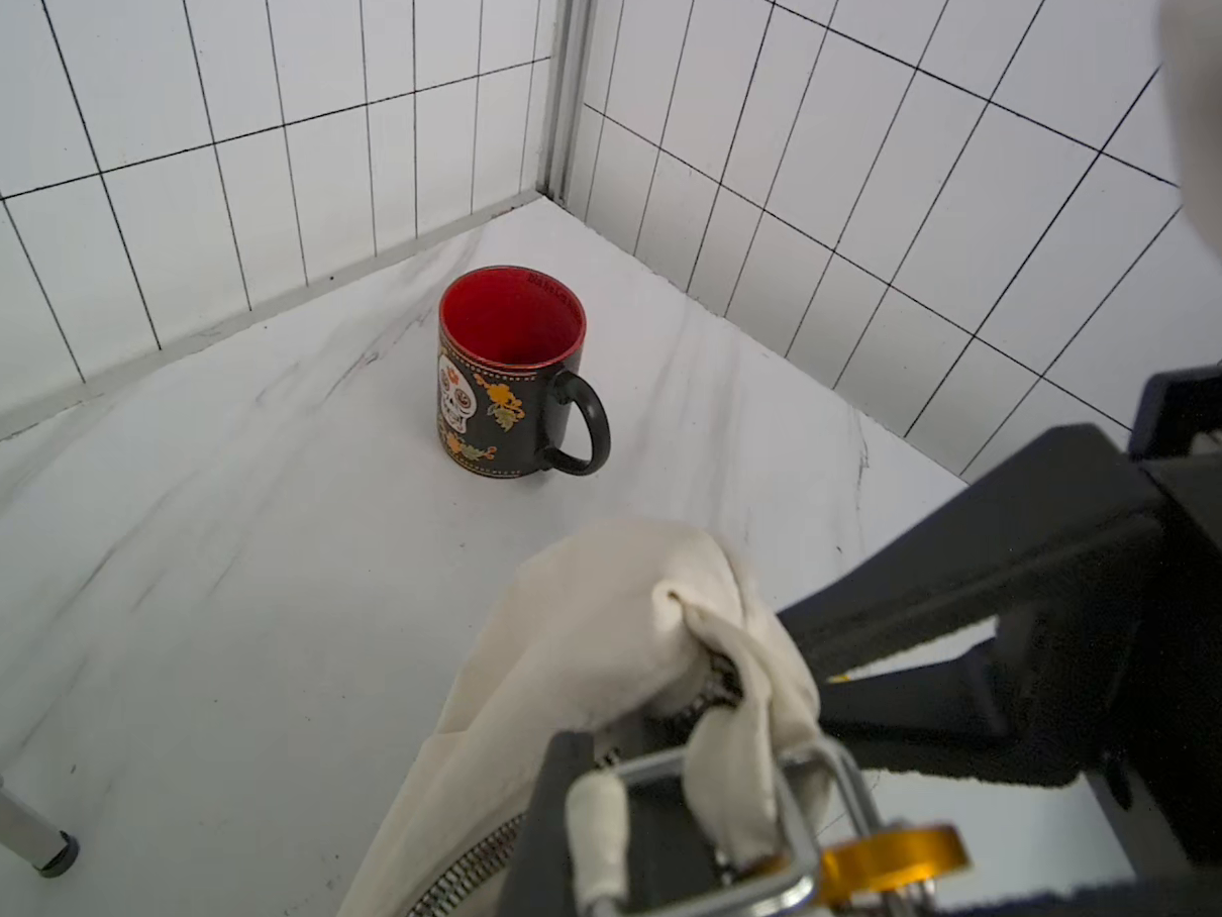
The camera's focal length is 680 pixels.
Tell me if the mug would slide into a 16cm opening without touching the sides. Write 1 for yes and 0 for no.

1

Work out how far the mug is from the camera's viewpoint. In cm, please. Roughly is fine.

43cm

